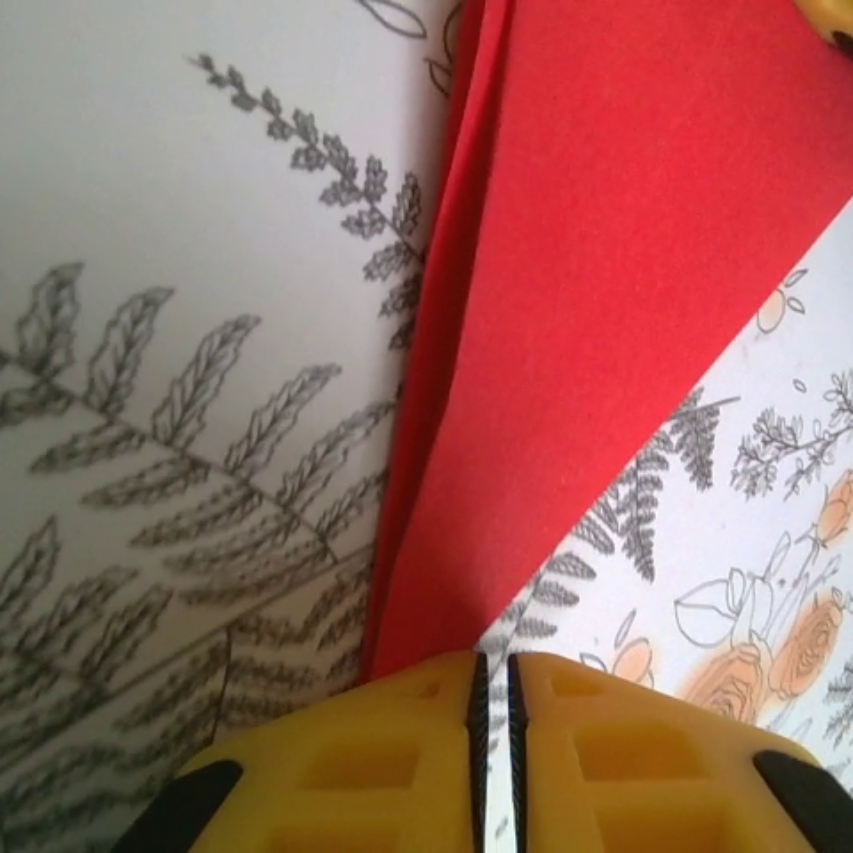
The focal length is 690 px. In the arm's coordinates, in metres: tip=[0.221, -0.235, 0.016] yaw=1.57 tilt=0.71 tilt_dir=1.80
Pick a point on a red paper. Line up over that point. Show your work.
Red paper: at (679, 146)
Spot straight below the gripper: (479, 666)
Gap right in the image: about 0.032 m
Gap up in the image: about 0.069 m
Image right, in the arm's axes = (cos(yaw), sin(yaw)) = (cos(1.57), sin(1.57)) = (0.001, 1.000)
Image up, in the arm's axes = (-sin(yaw), cos(yaw)) = (-1.000, 0.001)
Move = gap right * image right + gap up * image up = 0.032 * (0.001, 1.000) + 0.069 * (-1.000, 0.001) = (-0.069, 0.032) m
Goal = tip + move = (0.221, -0.235) + (-0.069, 0.032) = (0.152, -0.203) m
Length of the move = sqrt((-0.069)^2 + 0.032^2) = 0.076 m
Lined up before moving (within 0.02 m)? 0.076 >= 0.02, so no
